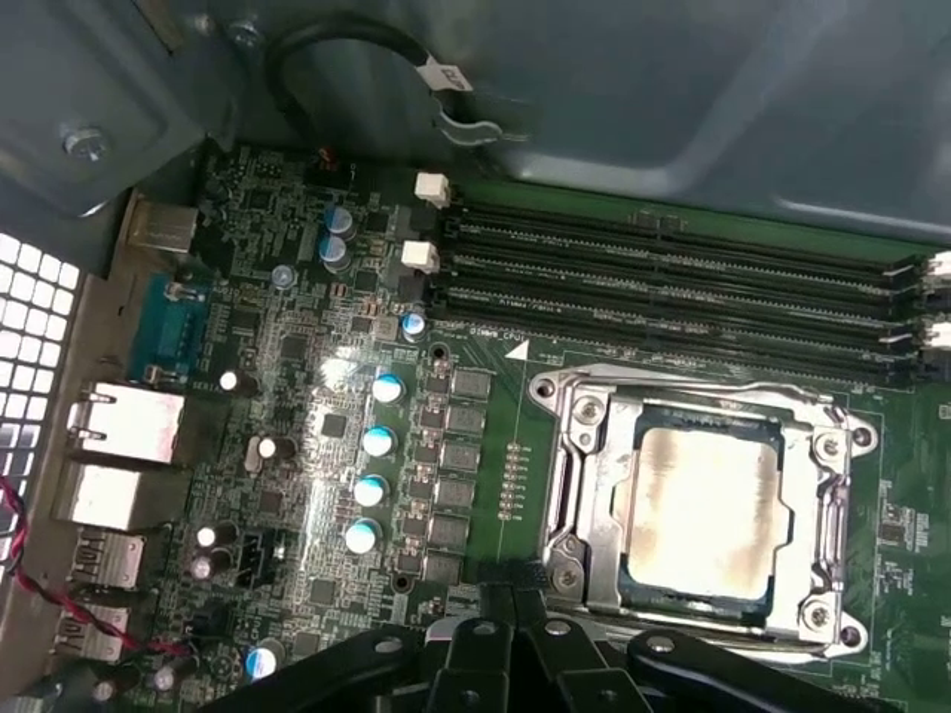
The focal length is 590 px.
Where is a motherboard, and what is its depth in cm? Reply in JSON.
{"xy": [372, 482], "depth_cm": 16.2}
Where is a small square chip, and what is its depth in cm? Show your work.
Location: (461, 456)
Endpoints: (442, 453), (478, 459)
Span in pixels = sqrt((478 - 442)^2 + (459 - 453)^2) = 36 px
Actual span ≈ 1.0 cm
Depth = focal length * actual span / span in pixels = 590 * 1.0 / 36 = 16.4 cm
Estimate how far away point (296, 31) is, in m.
0.126
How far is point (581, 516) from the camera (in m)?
0.164
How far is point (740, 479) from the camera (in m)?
0.164
